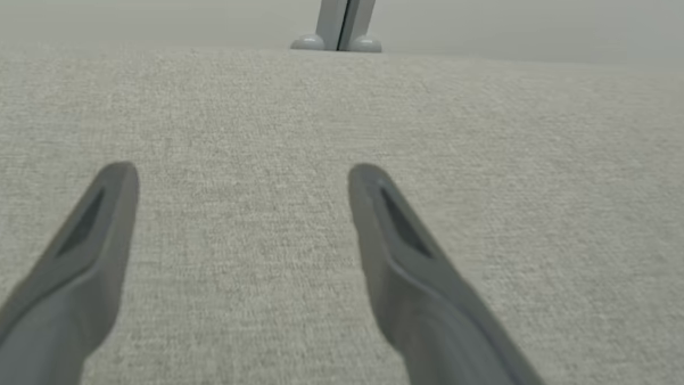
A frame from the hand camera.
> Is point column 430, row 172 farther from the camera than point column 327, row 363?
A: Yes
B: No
A
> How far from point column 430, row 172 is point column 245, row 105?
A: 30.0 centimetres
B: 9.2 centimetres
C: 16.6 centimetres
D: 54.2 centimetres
B
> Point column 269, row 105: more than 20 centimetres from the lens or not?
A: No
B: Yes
B
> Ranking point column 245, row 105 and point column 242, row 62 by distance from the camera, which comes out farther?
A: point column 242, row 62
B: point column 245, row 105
A
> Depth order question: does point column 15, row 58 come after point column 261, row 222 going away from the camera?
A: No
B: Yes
B
